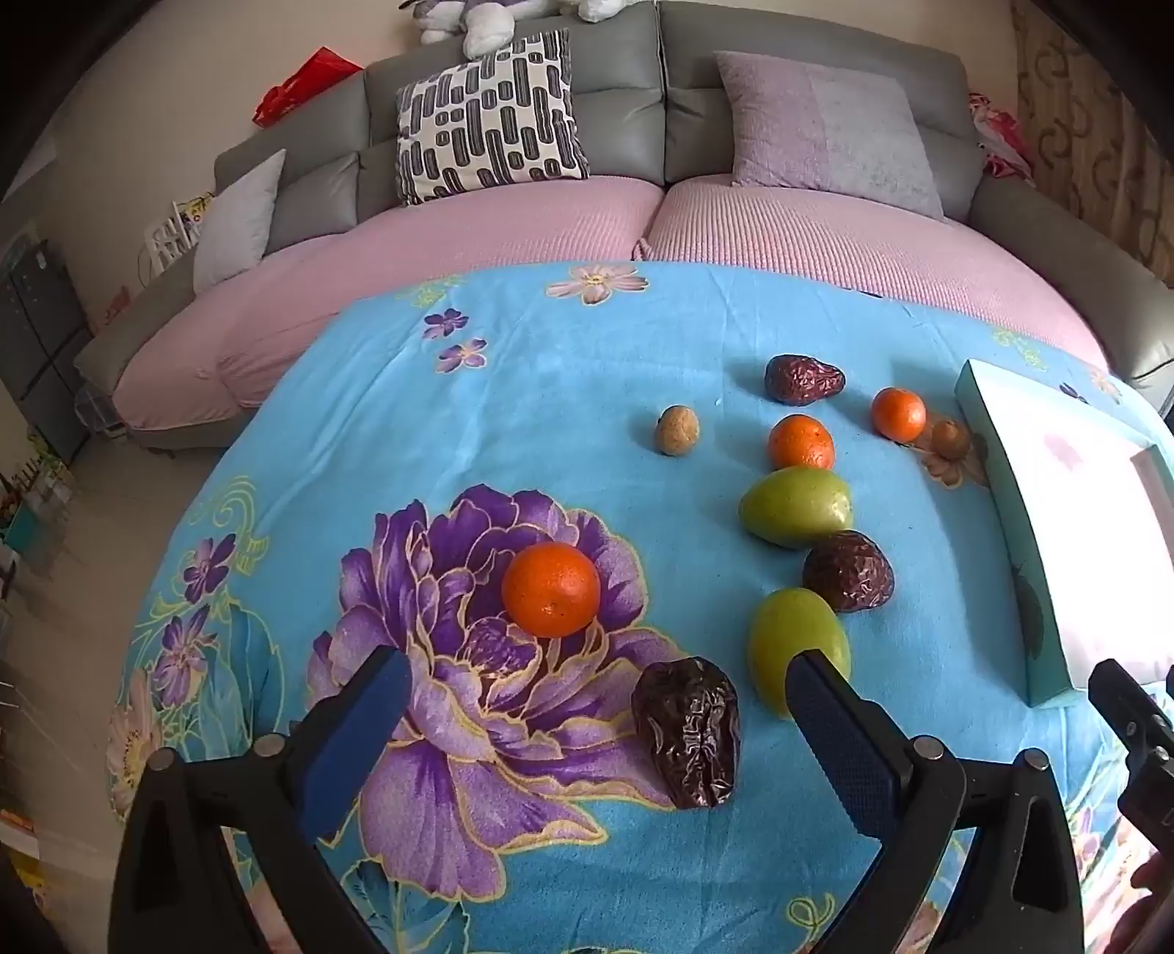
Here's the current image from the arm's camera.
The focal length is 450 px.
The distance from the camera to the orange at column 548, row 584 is 168 mm.
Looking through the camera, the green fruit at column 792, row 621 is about 148 mm away.
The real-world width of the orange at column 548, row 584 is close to 39 mm.
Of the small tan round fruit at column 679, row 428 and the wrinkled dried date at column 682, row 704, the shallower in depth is the wrinkled dried date.
